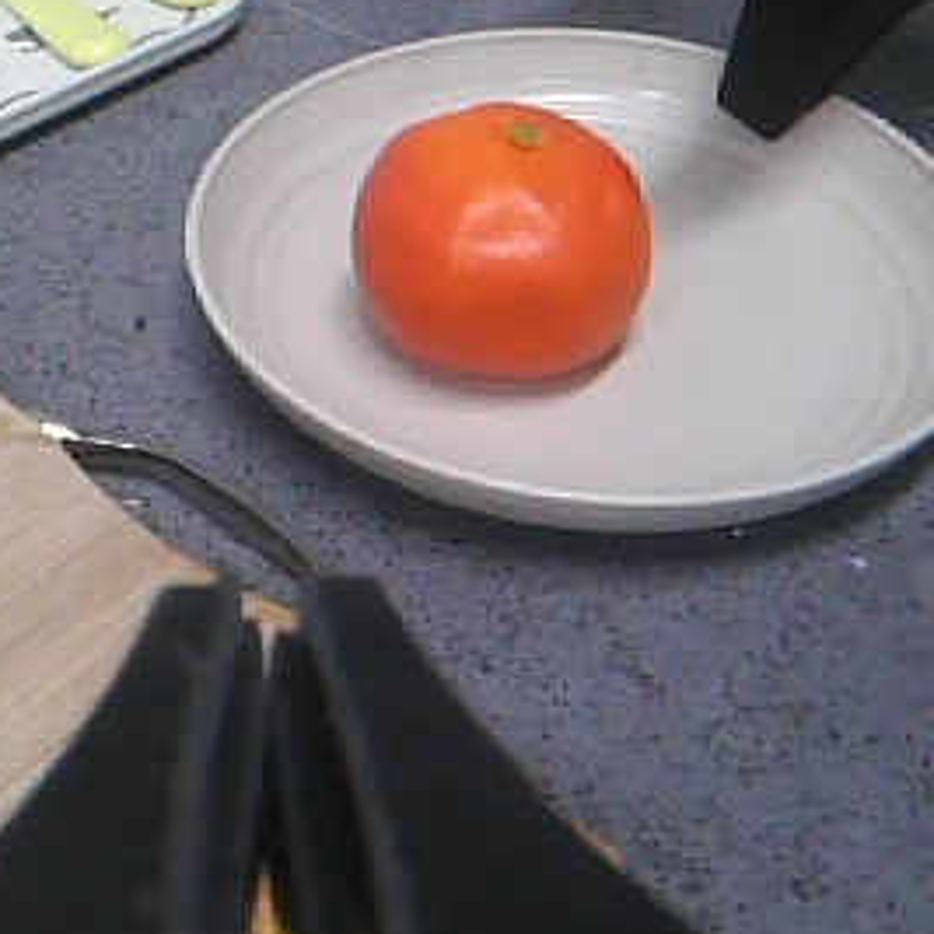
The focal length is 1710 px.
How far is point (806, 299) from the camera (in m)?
0.443
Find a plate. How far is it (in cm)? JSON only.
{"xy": [816, 327], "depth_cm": 43.3}
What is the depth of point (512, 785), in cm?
9.0
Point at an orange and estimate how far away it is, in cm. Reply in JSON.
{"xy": [498, 215], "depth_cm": 40.1}
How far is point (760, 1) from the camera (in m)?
0.462
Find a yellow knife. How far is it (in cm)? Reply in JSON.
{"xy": [78, 36], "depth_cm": 54.9}
